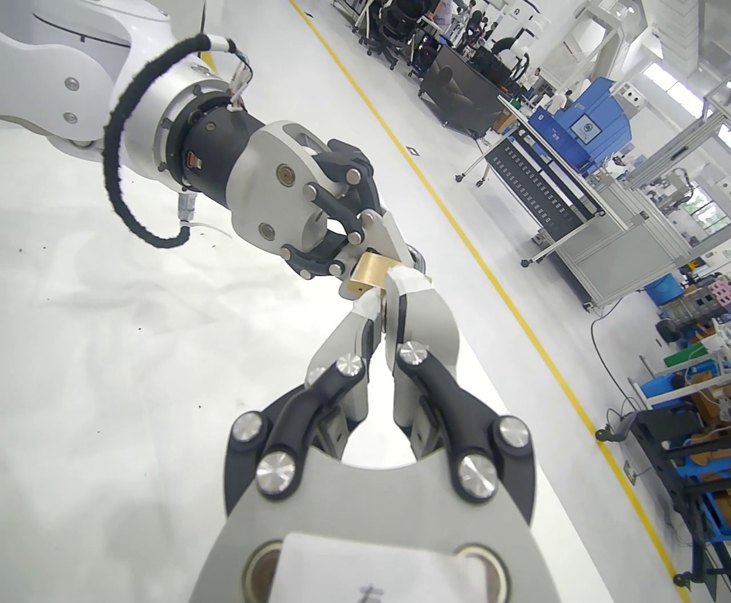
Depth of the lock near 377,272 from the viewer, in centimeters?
15.7 cm

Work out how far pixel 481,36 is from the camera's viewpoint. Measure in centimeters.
344.8 cm

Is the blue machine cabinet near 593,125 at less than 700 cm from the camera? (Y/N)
Y

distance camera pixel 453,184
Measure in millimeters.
2718 mm

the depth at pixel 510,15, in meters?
3.107 m

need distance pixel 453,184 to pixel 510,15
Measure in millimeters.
2538 mm

